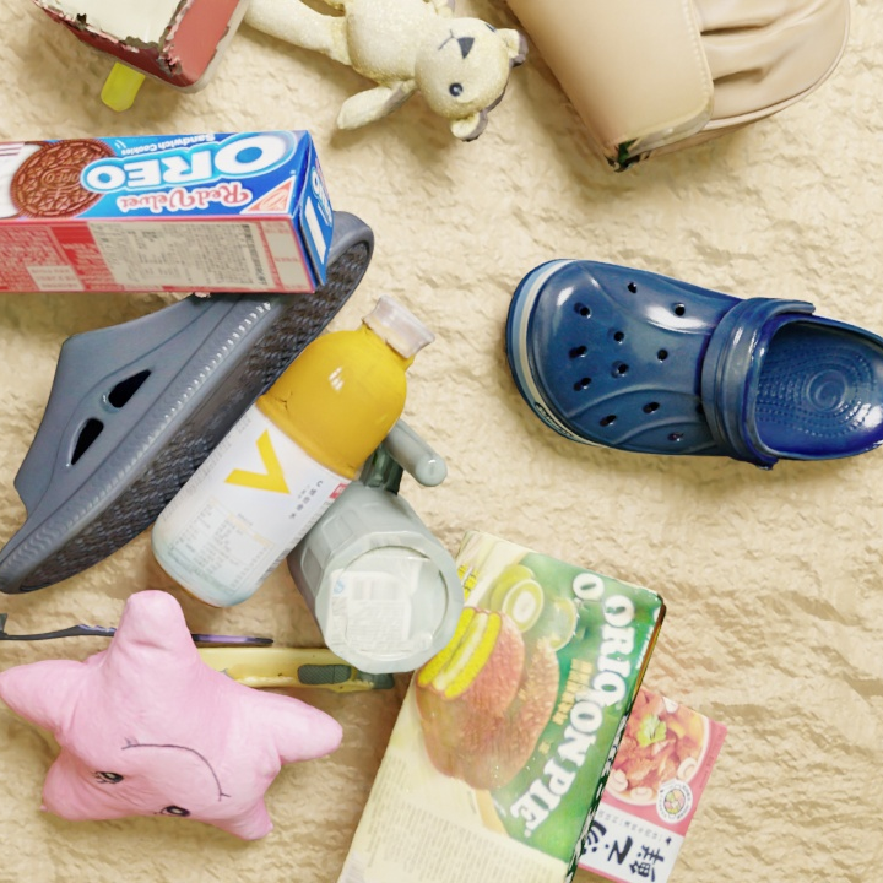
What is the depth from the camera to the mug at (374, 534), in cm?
62.0
